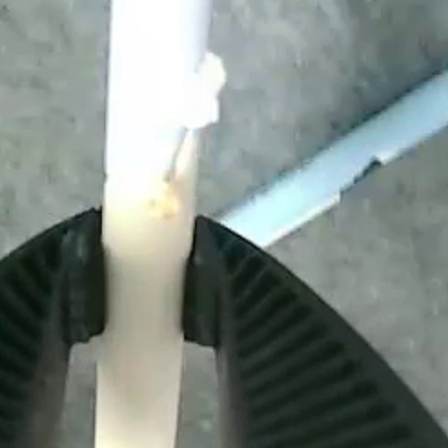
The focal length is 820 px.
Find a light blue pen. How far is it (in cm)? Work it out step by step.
Position in the image: (312, 188)
Endpoints: (393, 104), (418, 142)
Apparent size = sqrt((418 - 393)**2 + (142 - 104)**2) = 45 px
Physical size ~ 1.2 cm
Depth = focal length * physical size / apparent size = 820 * 1.2 / 45 = 21.9 cm
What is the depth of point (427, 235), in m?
0.219
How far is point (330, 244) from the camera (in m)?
0.219
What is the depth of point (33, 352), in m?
0.097
